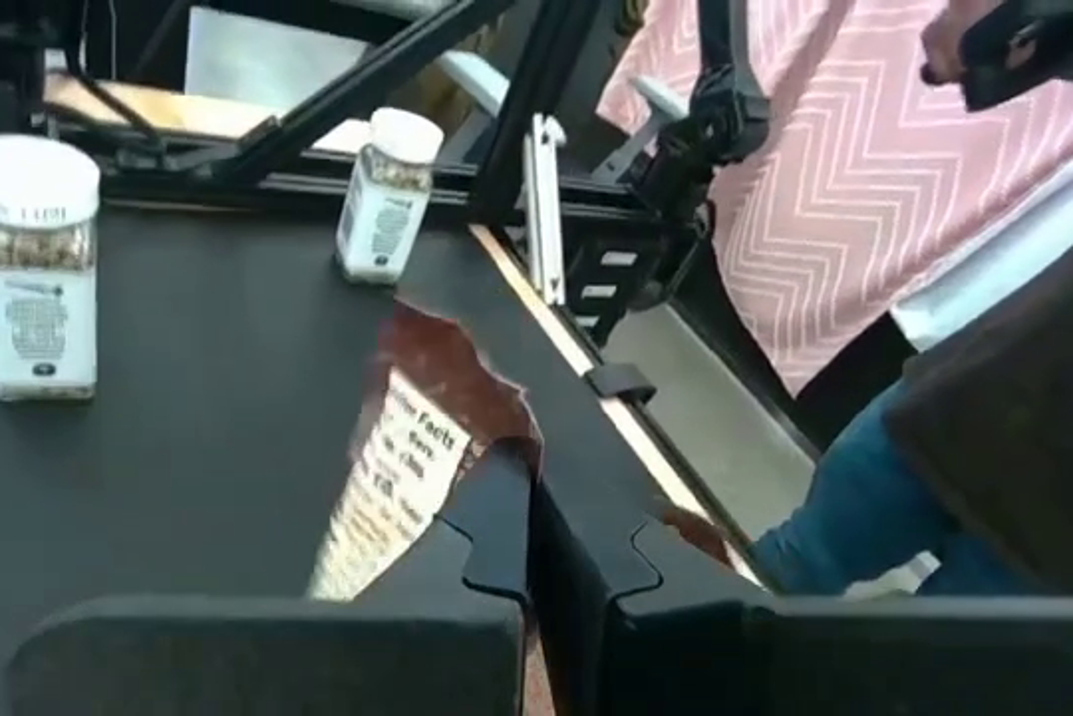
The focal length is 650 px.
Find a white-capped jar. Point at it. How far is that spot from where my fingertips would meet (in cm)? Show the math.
Where the fingertips would meet: pixel (522, 477), depth ≈ 11.0 cm
White-capped jar: pixel (26, 176), depth ≈ 23.5 cm
Forward = object depth - fingertip depth = 23.5 - 11.0 = 12.5 cm
Right of the fingertips ≈ -17.1 cm
Down from the fingertips ≈ -8.8 cm
Straight-line distance = sqrt(forward^2 + right^2 + down^2) = sqrt(12.5^2 + (-17.1)^2 + (-8.8)^2) = 22.9 cm
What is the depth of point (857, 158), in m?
1.822
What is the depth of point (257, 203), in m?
0.462
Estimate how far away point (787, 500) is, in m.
1.828
